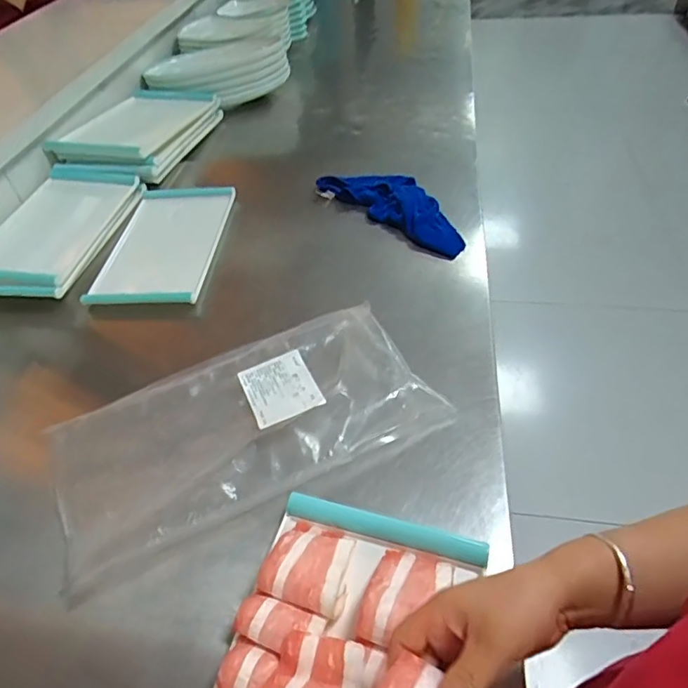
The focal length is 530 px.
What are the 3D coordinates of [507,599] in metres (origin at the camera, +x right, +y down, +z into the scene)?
(0.102, 0.160, 0.329)

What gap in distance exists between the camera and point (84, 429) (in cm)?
61.6

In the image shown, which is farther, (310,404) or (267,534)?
(310,404)

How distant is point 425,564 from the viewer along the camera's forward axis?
0.48m

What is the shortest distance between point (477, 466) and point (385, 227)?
450 millimetres

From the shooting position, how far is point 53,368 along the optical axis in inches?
46.69

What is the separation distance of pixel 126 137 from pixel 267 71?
16.58 inches

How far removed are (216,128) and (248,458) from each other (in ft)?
3.27

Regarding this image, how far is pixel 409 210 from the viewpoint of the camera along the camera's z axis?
85.5 cm

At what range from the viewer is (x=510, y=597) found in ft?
1.08

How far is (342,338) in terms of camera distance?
658 millimetres

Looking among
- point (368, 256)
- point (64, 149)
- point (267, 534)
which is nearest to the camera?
point (267, 534)

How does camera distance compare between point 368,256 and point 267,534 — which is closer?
point 267,534

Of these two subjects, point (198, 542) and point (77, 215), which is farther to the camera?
point (77, 215)

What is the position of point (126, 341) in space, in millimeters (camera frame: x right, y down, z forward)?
(-322, -4, 779)

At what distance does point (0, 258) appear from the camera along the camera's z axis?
1.04 m

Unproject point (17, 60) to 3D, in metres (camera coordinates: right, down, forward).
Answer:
(-0.973, -0.846, 1.572)

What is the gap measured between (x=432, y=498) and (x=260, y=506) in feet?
0.58

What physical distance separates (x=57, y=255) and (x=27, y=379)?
31.3cm

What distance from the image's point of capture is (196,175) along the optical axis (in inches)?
39.66

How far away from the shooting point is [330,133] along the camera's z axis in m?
1.30

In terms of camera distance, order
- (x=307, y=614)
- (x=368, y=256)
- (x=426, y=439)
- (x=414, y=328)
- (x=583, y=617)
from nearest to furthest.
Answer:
(x=583, y=617) → (x=307, y=614) → (x=426, y=439) → (x=414, y=328) → (x=368, y=256)

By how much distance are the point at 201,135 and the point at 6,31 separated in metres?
0.83
